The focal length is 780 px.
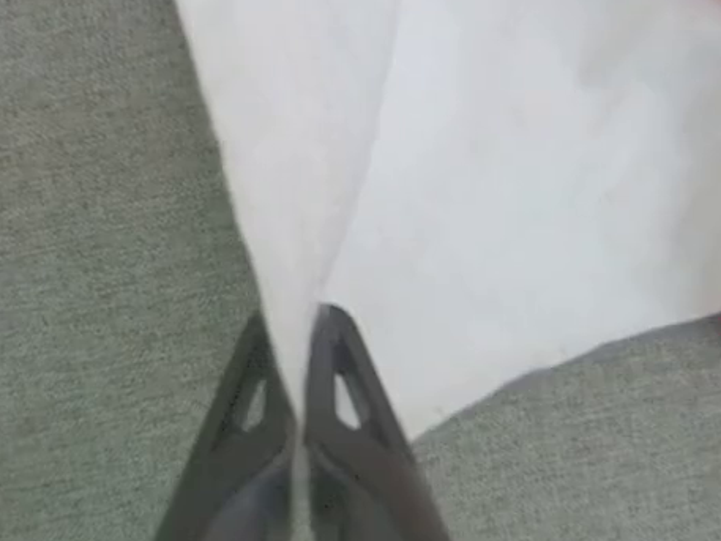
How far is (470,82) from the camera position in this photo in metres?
0.145

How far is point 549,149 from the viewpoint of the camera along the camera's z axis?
147mm

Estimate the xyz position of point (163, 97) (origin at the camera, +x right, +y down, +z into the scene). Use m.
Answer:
(-0.036, -0.033, 0.140)

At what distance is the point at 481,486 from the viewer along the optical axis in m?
0.154

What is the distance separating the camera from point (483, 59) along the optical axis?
145 millimetres

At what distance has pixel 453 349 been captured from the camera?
0.143 meters

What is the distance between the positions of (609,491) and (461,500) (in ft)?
0.099

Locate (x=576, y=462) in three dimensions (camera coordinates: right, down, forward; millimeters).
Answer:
(42, 38, 157)

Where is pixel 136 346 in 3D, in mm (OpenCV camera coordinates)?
(-42, 14, 141)

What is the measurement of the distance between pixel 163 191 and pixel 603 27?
86mm

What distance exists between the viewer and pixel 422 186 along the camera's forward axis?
142 millimetres

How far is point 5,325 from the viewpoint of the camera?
13.7cm

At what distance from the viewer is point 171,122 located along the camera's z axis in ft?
0.459

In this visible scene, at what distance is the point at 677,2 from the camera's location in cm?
14.5

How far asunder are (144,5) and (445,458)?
103 millimetres

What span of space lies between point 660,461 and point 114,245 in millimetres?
115
